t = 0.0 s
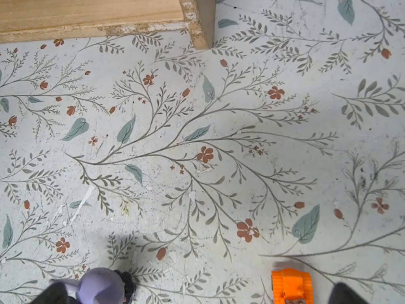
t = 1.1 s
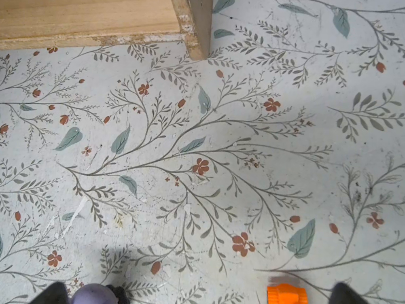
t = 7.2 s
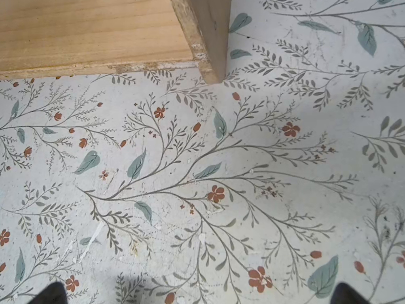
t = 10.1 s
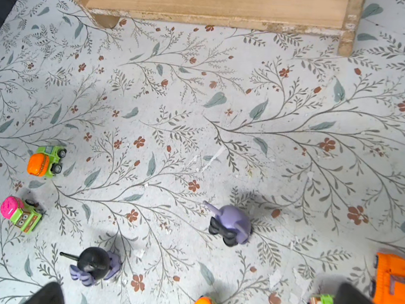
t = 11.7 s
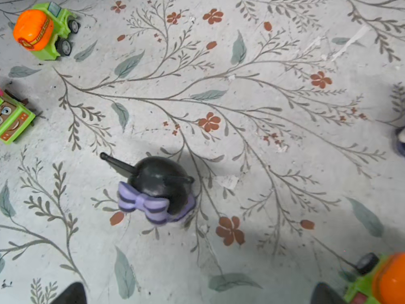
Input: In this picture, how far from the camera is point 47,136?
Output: approx. 22.0 cm
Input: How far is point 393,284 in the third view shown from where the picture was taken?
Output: approx. 20.6 cm
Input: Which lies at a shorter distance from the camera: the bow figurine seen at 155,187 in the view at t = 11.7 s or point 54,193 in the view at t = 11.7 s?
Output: the bow figurine seen at 155,187 in the view at t = 11.7 s
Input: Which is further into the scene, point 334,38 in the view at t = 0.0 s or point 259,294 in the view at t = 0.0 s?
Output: point 334,38 in the view at t = 0.0 s
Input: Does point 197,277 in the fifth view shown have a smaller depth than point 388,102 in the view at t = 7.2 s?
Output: yes
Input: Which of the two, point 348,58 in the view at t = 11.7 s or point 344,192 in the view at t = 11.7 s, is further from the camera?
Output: point 348,58 in the view at t = 11.7 s
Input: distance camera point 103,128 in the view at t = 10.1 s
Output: approx. 41.5 cm
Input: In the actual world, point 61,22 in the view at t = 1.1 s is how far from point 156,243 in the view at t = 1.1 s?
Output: approx. 21.6 cm
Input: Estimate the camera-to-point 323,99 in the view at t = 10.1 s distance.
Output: approx. 33.0 cm
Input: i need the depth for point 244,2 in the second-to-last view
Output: approx. 32.9 cm
